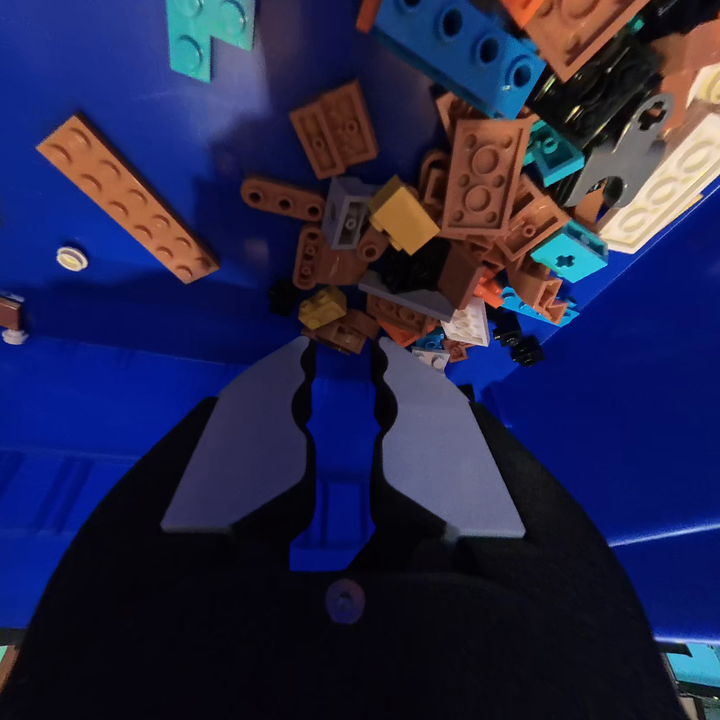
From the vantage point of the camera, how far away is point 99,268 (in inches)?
4.50

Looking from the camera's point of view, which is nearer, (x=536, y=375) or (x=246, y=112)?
(x=246, y=112)

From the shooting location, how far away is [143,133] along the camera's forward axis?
83mm

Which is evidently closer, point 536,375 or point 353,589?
point 353,589

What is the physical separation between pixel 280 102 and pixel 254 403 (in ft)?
0.241

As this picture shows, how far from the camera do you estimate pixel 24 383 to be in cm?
13.1

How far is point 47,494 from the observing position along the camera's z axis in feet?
0.381

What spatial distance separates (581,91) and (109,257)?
0.136m

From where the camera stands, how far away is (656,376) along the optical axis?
4.24 inches

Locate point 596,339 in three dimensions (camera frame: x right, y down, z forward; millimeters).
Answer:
(85, -7, 127)

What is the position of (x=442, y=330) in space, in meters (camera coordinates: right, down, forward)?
(0.033, -0.012, 0.140)

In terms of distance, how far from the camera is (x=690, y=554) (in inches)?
3.79

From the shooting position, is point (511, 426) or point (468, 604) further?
point (511, 426)

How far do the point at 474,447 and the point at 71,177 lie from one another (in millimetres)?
125

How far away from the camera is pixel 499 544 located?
0.206 feet

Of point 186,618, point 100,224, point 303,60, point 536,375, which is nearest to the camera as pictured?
point 186,618

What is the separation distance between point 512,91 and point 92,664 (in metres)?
0.113

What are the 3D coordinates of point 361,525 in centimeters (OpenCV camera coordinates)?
(0.1, 6.9, 14.0)

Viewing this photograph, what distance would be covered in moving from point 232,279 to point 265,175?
41 millimetres

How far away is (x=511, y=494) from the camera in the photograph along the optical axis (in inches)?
2.82

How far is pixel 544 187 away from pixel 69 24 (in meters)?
0.109

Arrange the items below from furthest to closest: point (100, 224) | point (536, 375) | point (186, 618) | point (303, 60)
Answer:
point (536, 375) → point (100, 224) → point (303, 60) → point (186, 618)

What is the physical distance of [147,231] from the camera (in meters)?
0.100
